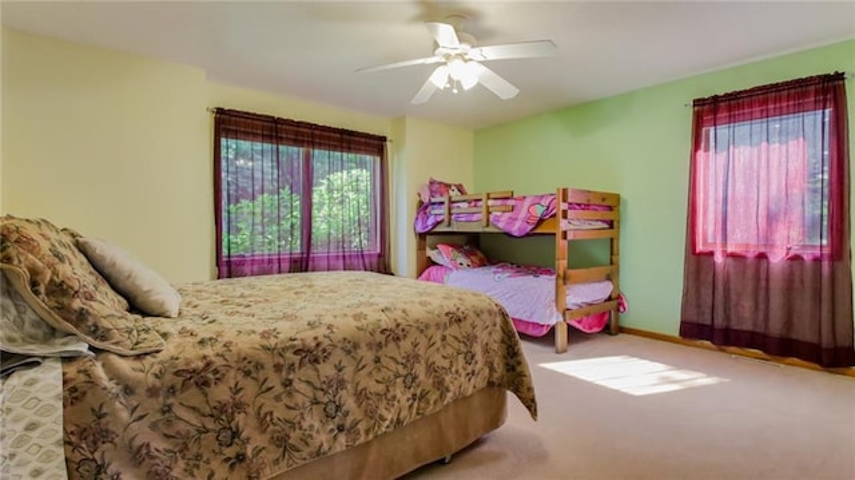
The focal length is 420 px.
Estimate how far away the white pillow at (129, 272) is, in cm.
144.1
